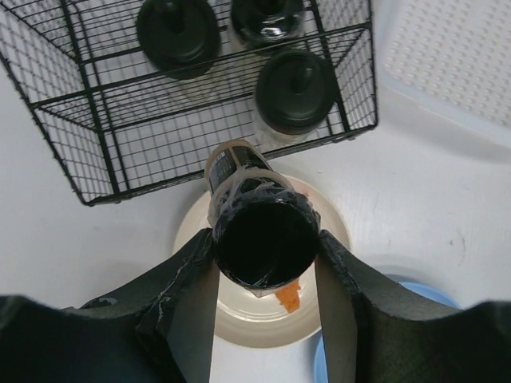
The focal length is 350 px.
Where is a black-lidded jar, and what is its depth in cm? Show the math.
Position in the image: (177, 27)
Opposite edges: (143, 50), (220, 48)
Size in pixels = √((220 - 143)² + (50 - 48)²) = 77 px
True size ≈ 5.7 cm
Distance = focal length · true size / size in pixels = 350 · 5.7 / 77 = 25.9 cm
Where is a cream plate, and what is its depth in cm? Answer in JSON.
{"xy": [255, 325], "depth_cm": 39.7}
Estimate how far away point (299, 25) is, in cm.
26.2
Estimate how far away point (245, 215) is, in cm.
12.2
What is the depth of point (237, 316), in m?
0.398
